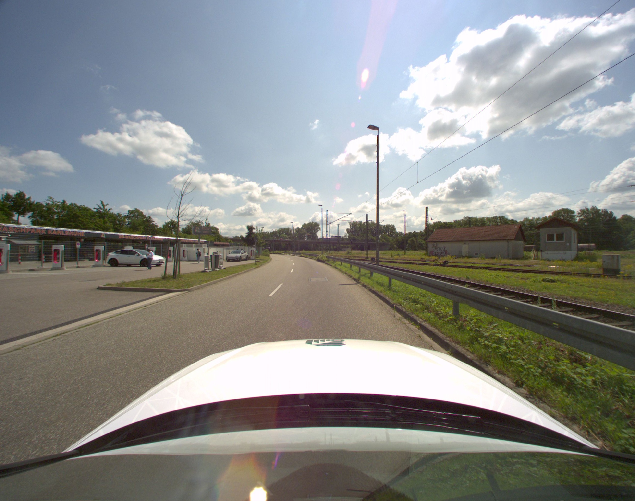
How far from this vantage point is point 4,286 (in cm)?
1036

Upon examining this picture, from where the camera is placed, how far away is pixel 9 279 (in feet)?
39.7

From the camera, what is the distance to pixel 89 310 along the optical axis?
6.52 metres

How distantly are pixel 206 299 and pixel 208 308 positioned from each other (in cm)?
143

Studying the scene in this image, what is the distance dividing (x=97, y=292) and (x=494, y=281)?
56.4ft

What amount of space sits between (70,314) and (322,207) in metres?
41.9

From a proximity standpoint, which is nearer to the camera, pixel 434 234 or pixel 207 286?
pixel 207 286

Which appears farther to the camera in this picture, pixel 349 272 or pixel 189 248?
pixel 189 248

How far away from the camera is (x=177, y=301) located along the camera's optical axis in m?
7.51

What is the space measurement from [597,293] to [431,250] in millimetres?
47396

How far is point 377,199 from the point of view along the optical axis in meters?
16.9

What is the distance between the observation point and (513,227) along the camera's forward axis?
4453 cm

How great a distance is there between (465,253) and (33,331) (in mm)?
55425

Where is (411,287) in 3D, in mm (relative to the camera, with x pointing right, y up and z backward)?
(2865, -1228, -7605)

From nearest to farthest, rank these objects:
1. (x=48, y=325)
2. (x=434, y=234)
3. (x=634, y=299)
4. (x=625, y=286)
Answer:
(x=48, y=325) < (x=634, y=299) < (x=625, y=286) < (x=434, y=234)

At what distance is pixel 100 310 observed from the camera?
21.5ft

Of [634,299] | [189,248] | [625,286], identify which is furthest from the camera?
[189,248]

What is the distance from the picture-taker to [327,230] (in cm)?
3572

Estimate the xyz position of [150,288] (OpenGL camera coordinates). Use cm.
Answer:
(-685, -154, -950)

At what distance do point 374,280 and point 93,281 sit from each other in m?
14.2

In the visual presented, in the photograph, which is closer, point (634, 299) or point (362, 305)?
point (362, 305)

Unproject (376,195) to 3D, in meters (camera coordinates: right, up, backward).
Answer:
(3.92, 3.79, -16.94)

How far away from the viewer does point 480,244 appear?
45980mm
